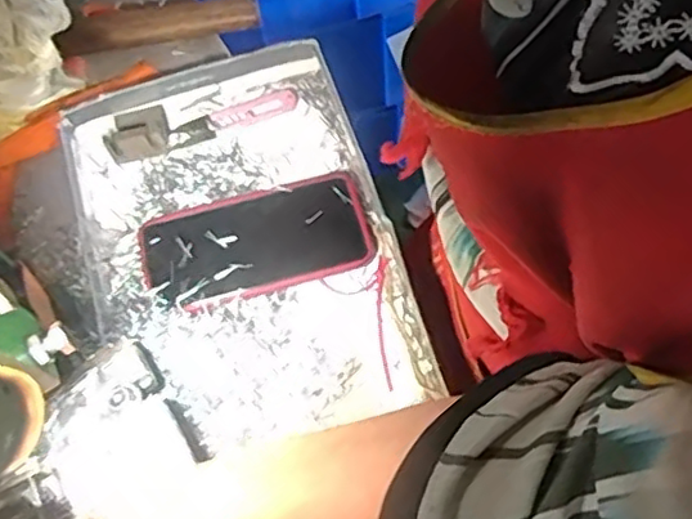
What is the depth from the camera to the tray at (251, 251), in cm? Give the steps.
Edge pixels: (179, 70), (294, 431)
Real size across the view: about 28.0 cm
Size in pixels = sqrt((294 - 179)^2 + (431 - 70)^2) = 379 px
Focal length: about 750 px
Distance from the camera = focal length * real size / size in pixels = 750 * 28.0 / 379 = 55.4 cm
